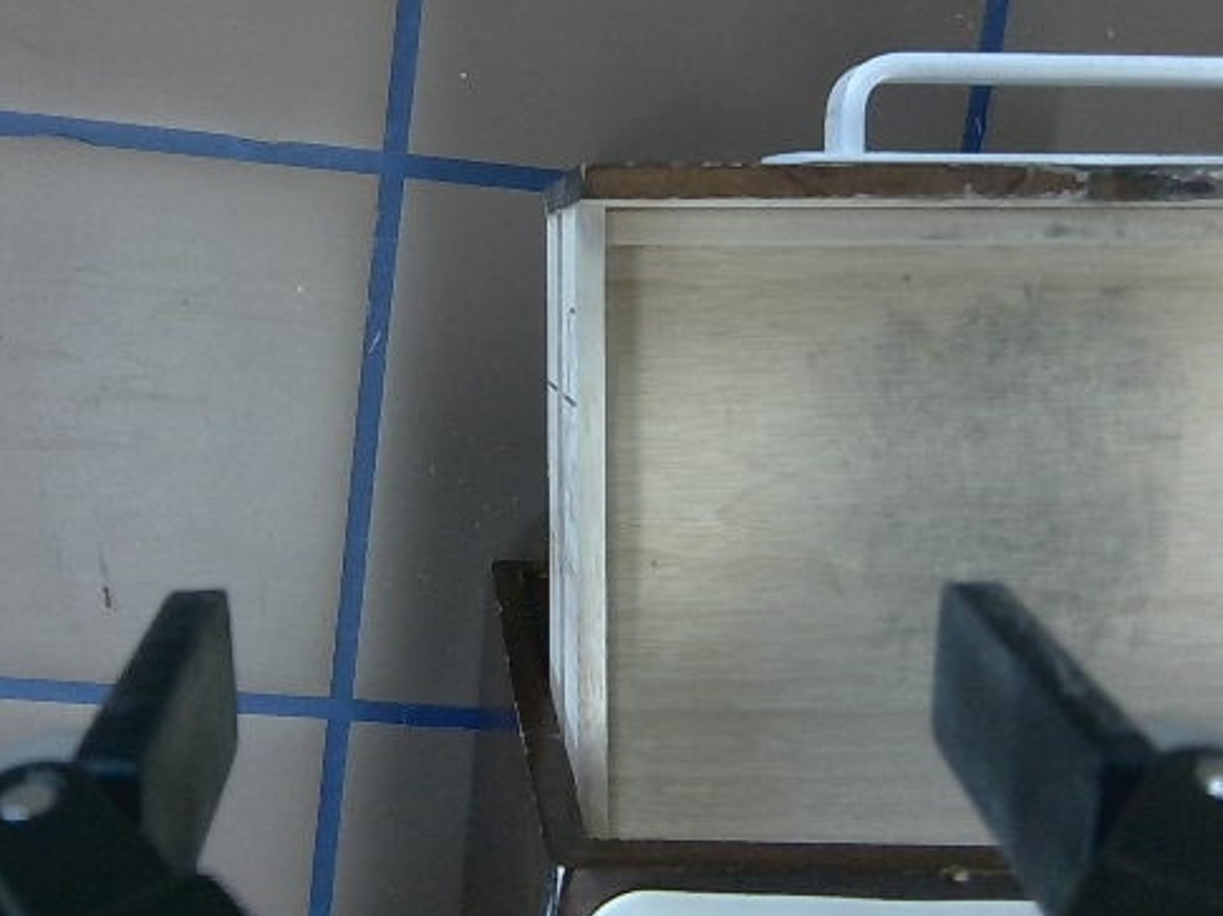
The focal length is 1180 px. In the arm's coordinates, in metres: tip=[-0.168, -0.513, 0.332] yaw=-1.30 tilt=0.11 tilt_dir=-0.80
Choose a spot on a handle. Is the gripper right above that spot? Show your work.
Handle: at (891, 69)
Going straight down, the gripper lands at: (470, 282)
Gap right in the image ~ 0.117 m
Gap up in the image ~ 0.078 m
Image right, in the arm's axes = (cos(yaw), sin(yaw)) = (cos(-1.30), sin(-1.30)) = (0.267, -0.964)
Image up, in the arm's axes = (-sin(yaw), cos(yaw)) = (0.964, 0.267)
Move = gap right * image right + gap up * image up = 0.117 * (0.267, -0.964) + 0.078 * (0.964, 0.267) = (0.106, -0.092) m
Target = tip + move = (-0.168, -0.513) + (0.106, -0.092) = (-0.062, -0.605) m
Length of the move = sqrt(0.106**2 + (-0.092)**2) = 0.140 m
Lined up (within 0.02 m)? 0.140 >= 0.02, so no
